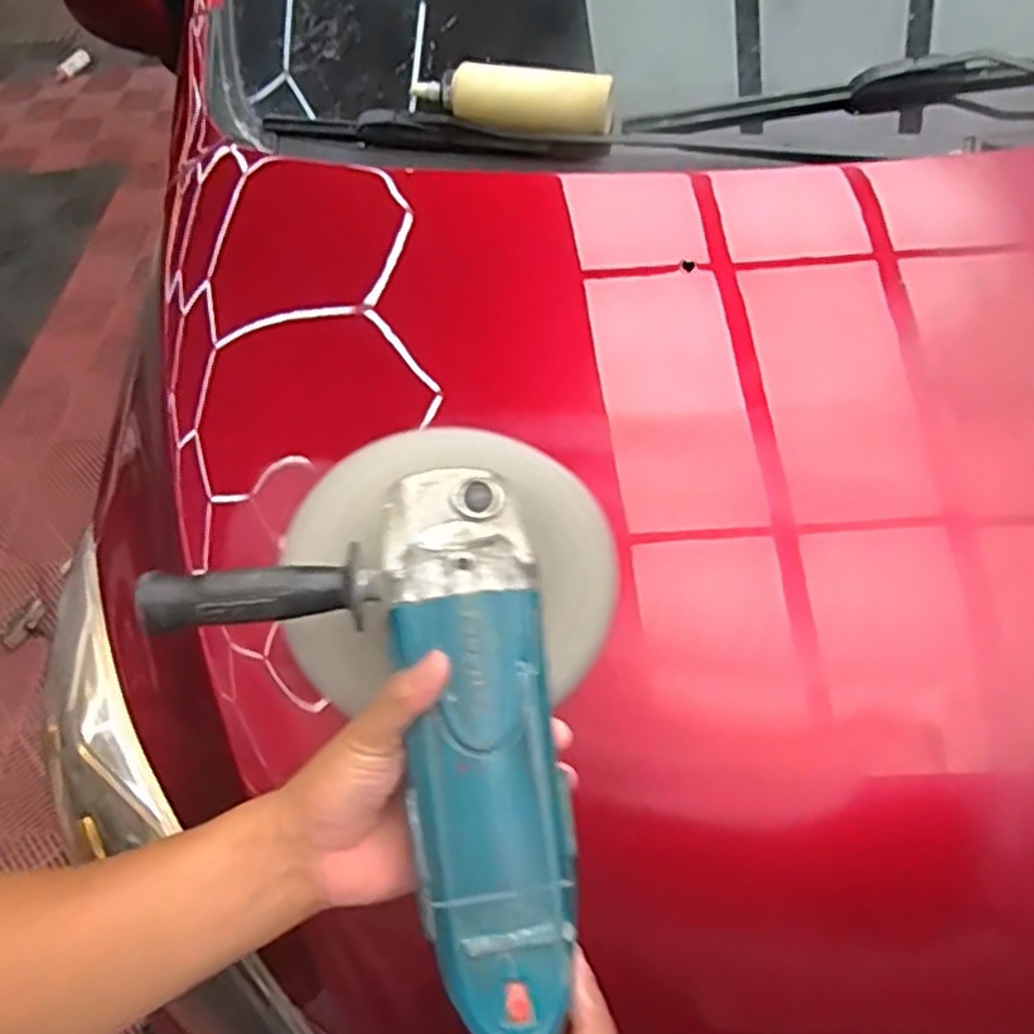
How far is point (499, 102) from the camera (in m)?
0.724
